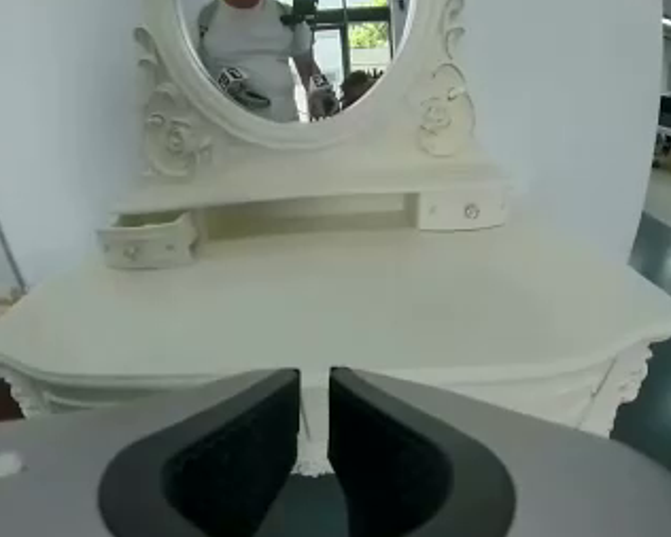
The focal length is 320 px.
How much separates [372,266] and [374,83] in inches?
13.92

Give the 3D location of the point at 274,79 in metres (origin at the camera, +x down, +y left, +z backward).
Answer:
(-0.366, 0.116, -0.548)

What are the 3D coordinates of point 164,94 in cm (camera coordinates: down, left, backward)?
(-33.3, 33.4, -51.7)

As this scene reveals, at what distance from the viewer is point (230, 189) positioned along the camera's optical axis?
549mm

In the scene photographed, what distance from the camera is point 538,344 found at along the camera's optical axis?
309 millimetres

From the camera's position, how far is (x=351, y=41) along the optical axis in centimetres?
52.0

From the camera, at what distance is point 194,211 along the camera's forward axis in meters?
0.525

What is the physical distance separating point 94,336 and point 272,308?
0.776 feet

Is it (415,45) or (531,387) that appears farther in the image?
(415,45)

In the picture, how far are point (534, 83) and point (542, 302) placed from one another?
1.530ft

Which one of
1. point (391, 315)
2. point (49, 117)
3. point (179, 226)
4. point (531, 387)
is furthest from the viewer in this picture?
point (49, 117)

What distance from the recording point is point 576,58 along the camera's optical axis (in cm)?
49.9

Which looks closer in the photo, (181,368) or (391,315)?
(181,368)

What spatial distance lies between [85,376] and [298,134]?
50.5 cm

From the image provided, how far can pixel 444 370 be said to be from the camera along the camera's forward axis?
0.984 feet

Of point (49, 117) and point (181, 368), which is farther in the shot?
point (49, 117)

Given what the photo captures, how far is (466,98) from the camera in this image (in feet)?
1.752

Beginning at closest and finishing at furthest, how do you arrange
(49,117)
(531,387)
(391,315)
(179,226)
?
(531,387) → (391,315) → (179,226) → (49,117)

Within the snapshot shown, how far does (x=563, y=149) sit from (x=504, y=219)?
0.277m

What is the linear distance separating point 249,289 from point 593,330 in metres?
0.429

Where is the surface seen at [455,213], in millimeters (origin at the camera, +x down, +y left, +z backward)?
(-91, -205, -525)

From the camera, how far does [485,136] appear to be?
584 millimetres

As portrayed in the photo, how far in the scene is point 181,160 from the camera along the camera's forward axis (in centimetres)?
58.3
